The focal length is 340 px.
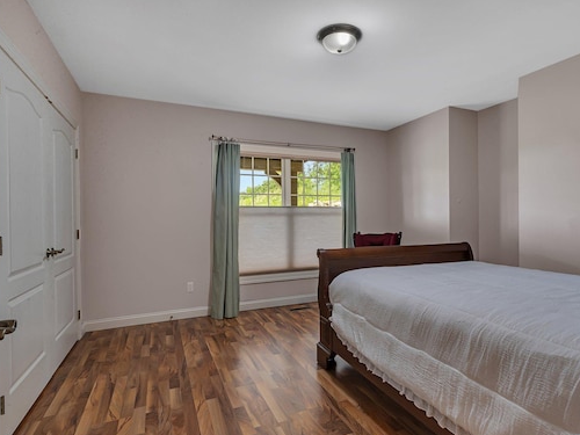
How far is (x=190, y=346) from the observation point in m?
3.21

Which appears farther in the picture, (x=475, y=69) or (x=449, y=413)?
(x=475, y=69)

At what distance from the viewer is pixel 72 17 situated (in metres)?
2.39

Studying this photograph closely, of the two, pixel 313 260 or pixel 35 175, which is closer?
pixel 35 175

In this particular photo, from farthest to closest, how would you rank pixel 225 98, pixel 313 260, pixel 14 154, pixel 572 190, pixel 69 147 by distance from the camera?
1. pixel 313 260
2. pixel 225 98
3. pixel 69 147
4. pixel 572 190
5. pixel 14 154

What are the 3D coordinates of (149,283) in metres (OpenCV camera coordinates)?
(-1.55, 0.74, 3.94)

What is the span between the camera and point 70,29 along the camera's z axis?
2.54 metres

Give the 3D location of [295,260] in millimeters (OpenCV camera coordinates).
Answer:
(93, 587, 4621)

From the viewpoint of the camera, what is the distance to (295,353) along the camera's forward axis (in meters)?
2.93

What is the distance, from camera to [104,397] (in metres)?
2.36

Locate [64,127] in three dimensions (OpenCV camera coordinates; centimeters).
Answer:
(-187, -76, 303)

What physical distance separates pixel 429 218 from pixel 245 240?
2.41 meters

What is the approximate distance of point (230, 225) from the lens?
13.5ft

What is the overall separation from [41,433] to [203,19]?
2670mm

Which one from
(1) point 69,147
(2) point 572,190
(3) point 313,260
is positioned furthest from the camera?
(3) point 313,260

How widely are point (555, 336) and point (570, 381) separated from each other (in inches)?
7.1

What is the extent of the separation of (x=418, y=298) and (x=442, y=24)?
74.4 inches

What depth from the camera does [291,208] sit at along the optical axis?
15.1 feet

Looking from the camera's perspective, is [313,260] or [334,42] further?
[313,260]

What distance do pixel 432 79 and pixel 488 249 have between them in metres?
2.18

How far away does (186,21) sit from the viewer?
237 centimetres

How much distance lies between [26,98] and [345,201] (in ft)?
11.4

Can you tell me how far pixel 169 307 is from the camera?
4.01 meters
